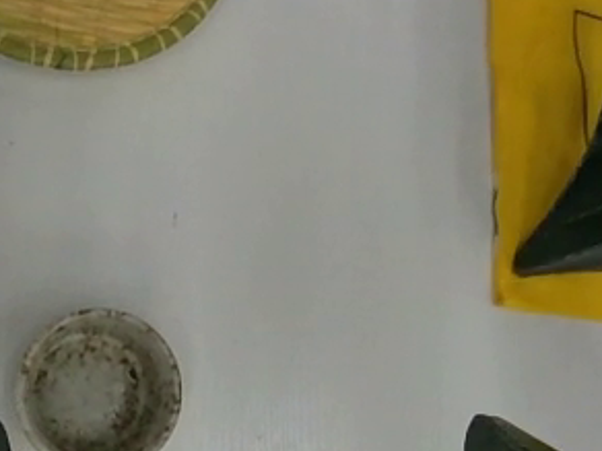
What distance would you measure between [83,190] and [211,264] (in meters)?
0.072

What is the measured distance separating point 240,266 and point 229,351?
4.3cm

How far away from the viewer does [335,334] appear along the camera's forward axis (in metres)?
0.424

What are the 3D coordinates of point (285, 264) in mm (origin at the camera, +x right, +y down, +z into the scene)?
(-9, 21, 420)

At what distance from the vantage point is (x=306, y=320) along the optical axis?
16.48 inches

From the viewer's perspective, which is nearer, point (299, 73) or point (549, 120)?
point (299, 73)

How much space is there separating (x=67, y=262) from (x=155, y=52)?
4.31 inches

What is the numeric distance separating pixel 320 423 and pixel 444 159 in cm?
16.8

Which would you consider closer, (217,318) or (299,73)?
(217,318)

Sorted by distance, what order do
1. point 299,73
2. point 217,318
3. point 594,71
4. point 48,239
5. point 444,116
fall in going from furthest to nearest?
point 594,71, point 444,116, point 299,73, point 217,318, point 48,239

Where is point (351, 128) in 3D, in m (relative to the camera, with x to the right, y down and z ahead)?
(0.026, -0.051, 0.452)

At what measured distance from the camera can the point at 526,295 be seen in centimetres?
47.9

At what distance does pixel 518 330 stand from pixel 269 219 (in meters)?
0.163

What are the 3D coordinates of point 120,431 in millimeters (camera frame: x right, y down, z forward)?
(-84, 96, 361)

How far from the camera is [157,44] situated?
396 mm

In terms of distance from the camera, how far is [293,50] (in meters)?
0.446

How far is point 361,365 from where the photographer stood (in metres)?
0.427

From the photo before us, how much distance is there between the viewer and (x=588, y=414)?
1.564ft

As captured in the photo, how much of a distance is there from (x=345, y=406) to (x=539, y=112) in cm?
22.1

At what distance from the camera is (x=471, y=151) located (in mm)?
484

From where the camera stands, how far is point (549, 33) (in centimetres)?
52.6

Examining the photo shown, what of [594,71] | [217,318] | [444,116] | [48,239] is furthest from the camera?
[594,71]

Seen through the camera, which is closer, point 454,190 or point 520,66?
point 454,190
